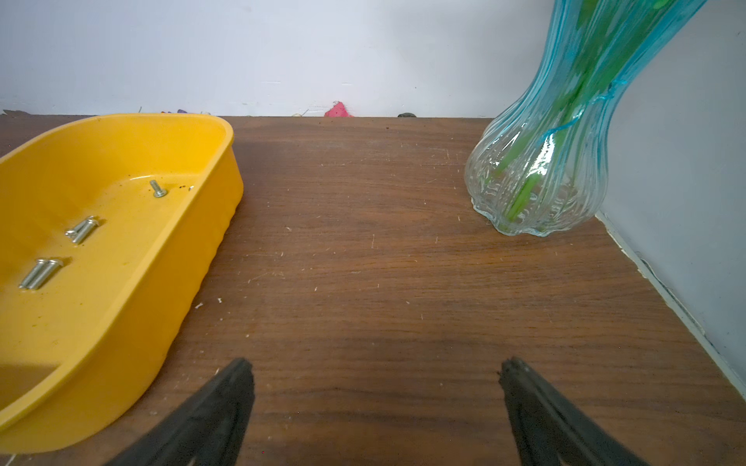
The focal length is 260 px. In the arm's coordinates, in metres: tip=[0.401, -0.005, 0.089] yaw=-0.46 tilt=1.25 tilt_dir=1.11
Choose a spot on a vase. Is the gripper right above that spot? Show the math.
Vase: at (537, 173)
Where the gripper would land: (372, 427)
Error right in the image ≈ 0.132 m
Error up in the image ≈ 0.148 m
Image right, in the arm's axes = (cos(yaw), sin(yaw)) = (cos(-0.46), sin(-0.46)) = (0.896, -0.444)
Image up, in the arm's axes = (-sin(yaw), cos(yaw)) = (0.444, 0.896)
Move = error right × image right + error up × image up = 0.132 × (0.896, -0.444) + 0.148 × (0.444, 0.896) = (0.184, 0.074) m
Goal = tip + move = (0.401, -0.005) + (0.184, 0.074) = (0.585, 0.069) m
Length of the move = √(0.184² + 0.074²) = 0.198 m
Lined up (within 0.02 m)? 0.198 ≥ 0.02, so no
